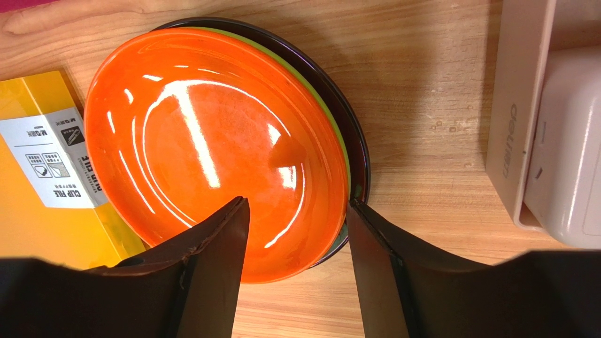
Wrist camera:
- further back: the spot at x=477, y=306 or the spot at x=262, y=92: The spot at x=262, y=92.
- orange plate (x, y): x=211, y=148
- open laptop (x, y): No open laptop in this image.
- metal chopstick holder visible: No.
